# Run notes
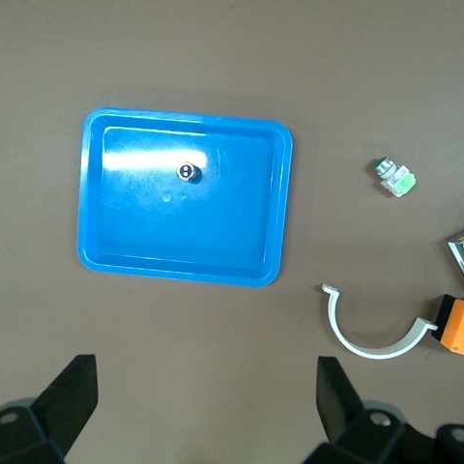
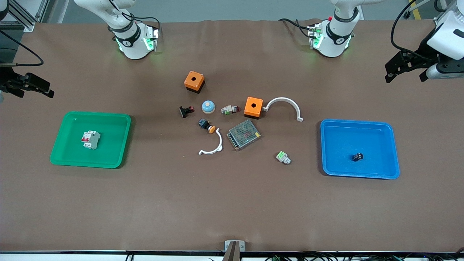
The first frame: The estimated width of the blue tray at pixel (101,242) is 33.1 centimetres.
